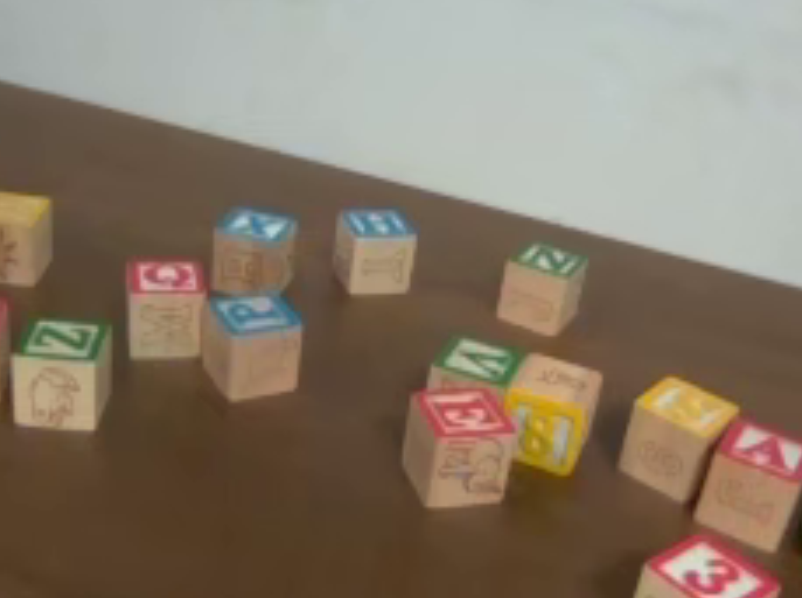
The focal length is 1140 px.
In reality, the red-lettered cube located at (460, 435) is 3.9 centimetres wide.
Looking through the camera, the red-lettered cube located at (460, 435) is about 39.2 centimetres away.
